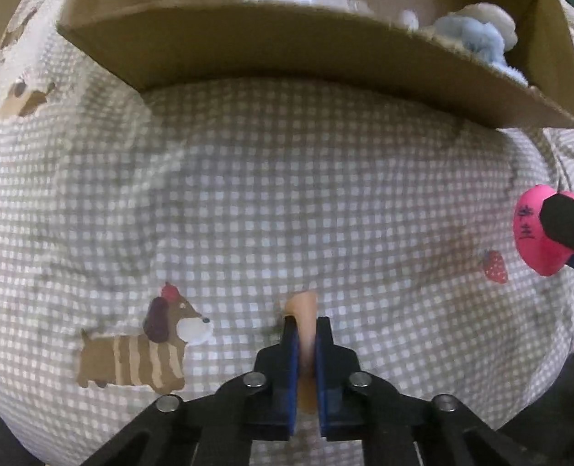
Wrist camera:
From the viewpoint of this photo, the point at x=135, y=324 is 11.2 cm away.
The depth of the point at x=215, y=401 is 6.7 cm.
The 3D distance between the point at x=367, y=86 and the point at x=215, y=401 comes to 16.6 cm.
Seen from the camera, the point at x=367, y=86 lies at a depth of 14.2 cm.
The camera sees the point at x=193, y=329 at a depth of 11.7 cm.
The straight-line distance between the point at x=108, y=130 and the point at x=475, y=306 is 22.6 cm.
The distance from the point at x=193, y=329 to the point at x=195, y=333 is 0.2 cm.
